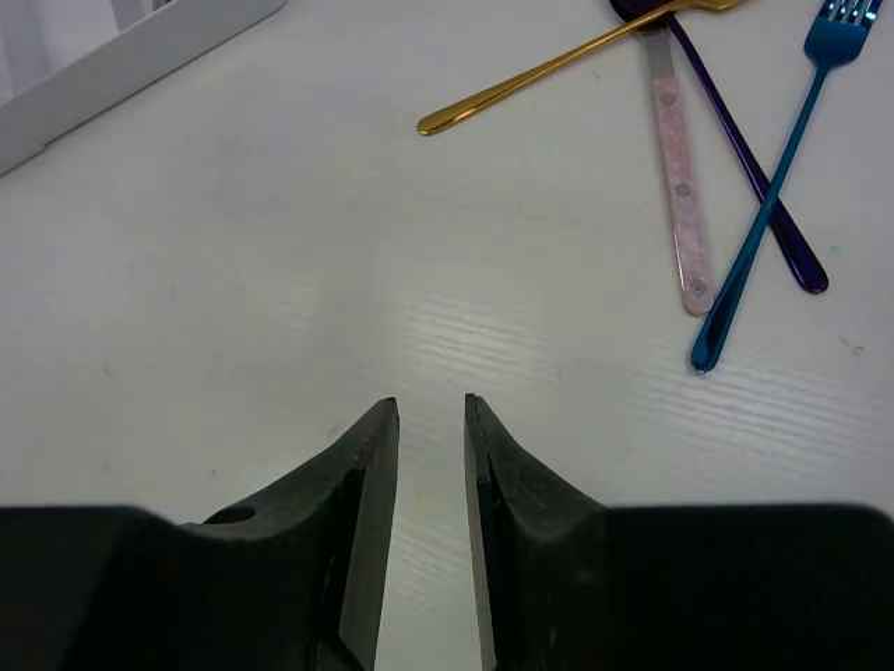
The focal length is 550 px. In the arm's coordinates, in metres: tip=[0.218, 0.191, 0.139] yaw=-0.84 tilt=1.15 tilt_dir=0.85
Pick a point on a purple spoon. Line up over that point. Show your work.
Purple spoon: pixel (805, 266)
Going straight down, the gripper lands at: (505, 442)
Gap right in the picture: about 0.138 m
Gap up in the picture: about 0.073 m
Picture right, in the arm's axes = (cos(yaw), sin(yaw)) = (cos(-0.84), sin(-0.84)) = (0.667, -0.745)
Picture up, in the arm's axes = (-sin(yaw), cos(yaw)) = (0.745, 0.667)
Move = gap right * picture right + gap up * picture up = 0.138 * (0.667, -0.745) + 0.073 * (0.745, 0.667) = (0.146, -0.054) m
Goal = tip + move = (0.218, 0.191) + (0.146, -0.054) = (0.364, 0.137) m
Distance to move = sqrt(0.146^2 + (-0.054)^2) = 0.156 m
Already lined up (within 0.02 m)? 0.156 >= 0.02, so no
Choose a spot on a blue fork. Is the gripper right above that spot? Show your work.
Blue fork: pixel (840, 31)
Going straight down, the gripper lands at: (505, 442)
Gap right in the picture: about 0.168 m
Gap up in the picture: about 0.184 m
Picture right, in the arm's axes = (cos(yaw), sin(yaw)) = (cos(-0.84), sin(-0.84)) = (0.667, -0.745)
Picture up, in the arm's axes = (-sin(yaw), cos(yaw)) = (0.745, 0.667)
Move = gap right * picture right + gap up * picture up = 0.168 * (0.667, -0.745) + 0.184 * (0.745, 0.667) = (0.249, -0.002) m
Goal = tip + move = (0.218, 0.191) + (0.249, -0.002) = (0.467, 0.189) m
Distance to move = sqrt(0.249^2 + (-0.002)^2) = 0.249 m
Lined up (within 0.02 m)? 0.249 >= 0.02, so no
